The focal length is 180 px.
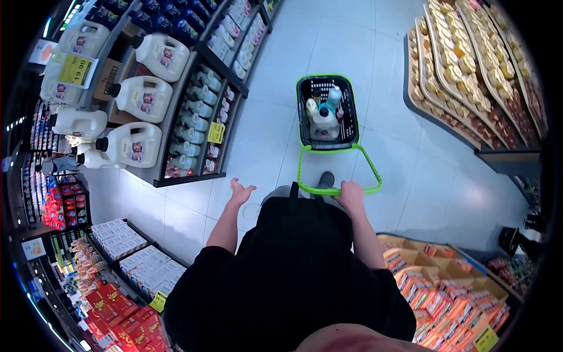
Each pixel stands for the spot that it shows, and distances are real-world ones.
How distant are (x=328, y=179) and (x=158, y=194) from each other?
6.434ft

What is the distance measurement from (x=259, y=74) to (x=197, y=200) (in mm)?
1442

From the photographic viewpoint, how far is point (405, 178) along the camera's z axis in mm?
1383

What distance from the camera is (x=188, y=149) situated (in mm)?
1029

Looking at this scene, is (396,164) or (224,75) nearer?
(224,75)

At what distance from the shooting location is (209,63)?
934 mm

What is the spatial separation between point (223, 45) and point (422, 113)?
72.30 inches

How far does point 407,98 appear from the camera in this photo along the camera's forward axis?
1.277 metres

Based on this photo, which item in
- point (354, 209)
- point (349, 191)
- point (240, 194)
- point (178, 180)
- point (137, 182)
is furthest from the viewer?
point (137, 182)

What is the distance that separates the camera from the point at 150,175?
816mm

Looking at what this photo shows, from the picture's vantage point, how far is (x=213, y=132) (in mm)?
1195

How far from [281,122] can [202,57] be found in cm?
93.0

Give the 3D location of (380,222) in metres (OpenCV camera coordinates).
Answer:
(0.956, 0.433, 1.459)

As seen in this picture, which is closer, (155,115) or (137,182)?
(155,115)

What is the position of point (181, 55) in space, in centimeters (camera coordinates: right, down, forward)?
(-48.6, -60.7, 65.9)

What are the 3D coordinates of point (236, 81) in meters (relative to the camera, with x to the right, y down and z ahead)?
(-0.342, -0.762, 1.292)

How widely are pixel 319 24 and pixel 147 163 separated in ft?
6.442

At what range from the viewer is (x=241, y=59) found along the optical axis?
122.1cm

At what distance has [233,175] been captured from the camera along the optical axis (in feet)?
5.331

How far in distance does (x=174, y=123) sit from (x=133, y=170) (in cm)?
43.6

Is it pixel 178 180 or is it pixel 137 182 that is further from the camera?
pixel 137 182

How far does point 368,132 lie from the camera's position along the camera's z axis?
1.434 meters

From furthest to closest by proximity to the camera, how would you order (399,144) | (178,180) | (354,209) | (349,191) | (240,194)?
(399,144) > (178,180) > (240,194) > (349,191) > (354,209)
